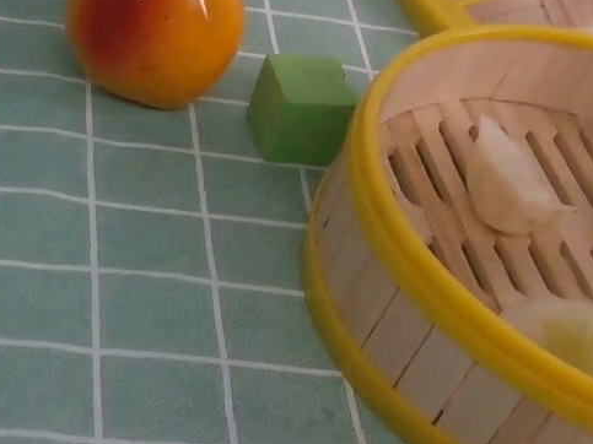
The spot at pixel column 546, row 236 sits 47.0 cm from the camera.
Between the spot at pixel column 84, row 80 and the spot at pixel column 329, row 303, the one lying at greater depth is the spot at pixel column 84, row 80.
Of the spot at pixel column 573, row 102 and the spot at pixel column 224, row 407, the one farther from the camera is the spot at pixel column 573, row 102.
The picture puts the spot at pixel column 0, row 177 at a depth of 44.0 cm.
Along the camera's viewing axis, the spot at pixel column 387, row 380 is 40.2 cm out.
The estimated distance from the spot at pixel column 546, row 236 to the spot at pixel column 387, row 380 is 10.8 cm.
